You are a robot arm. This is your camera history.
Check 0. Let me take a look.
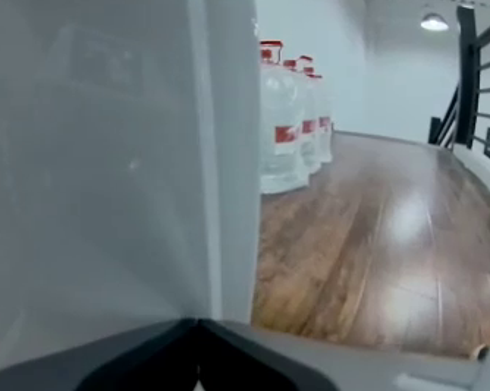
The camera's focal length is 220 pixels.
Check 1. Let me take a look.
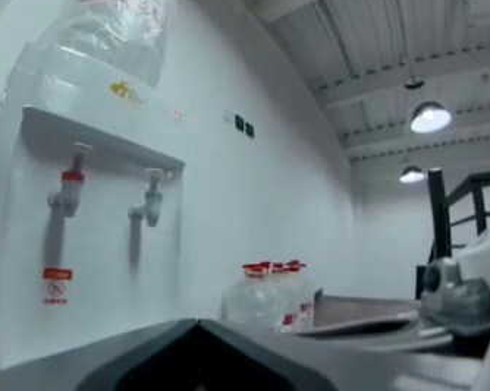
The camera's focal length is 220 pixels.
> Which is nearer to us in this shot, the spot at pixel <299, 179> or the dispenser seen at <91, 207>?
The dispenser seen at <91, 207>
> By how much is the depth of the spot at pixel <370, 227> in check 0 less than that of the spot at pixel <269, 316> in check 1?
10.0 inches
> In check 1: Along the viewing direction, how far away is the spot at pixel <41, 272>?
6.3 inches
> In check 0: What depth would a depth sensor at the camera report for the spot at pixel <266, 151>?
30.3 inches
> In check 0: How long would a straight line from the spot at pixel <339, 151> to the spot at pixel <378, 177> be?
20.3 inches
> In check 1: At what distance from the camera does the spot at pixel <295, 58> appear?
102.8 inches
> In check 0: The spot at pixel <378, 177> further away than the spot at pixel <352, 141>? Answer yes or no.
No
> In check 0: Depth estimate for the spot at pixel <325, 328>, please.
13.1 inches
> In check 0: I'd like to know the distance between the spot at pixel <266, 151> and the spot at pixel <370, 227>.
15.8 inches
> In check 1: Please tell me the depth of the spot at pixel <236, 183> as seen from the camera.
49.5 inches
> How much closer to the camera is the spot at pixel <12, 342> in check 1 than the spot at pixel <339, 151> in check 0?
55.4 inches
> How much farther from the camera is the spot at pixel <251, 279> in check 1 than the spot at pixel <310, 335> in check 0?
26.3 inches
